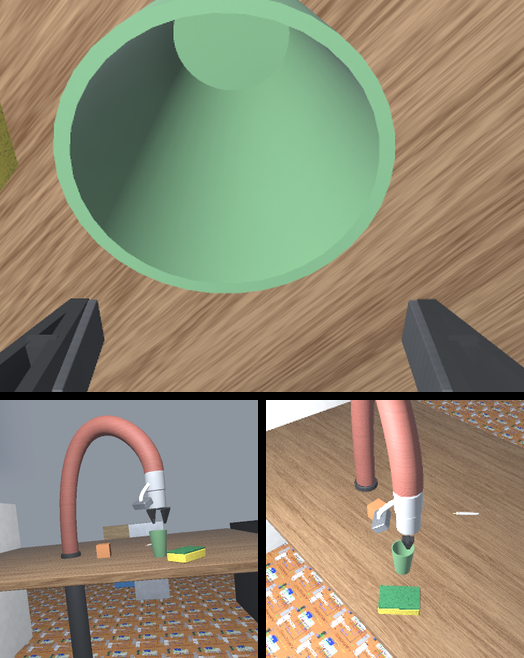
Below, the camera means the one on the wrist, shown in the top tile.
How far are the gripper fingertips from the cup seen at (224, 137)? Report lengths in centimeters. About 8.3 centimeters
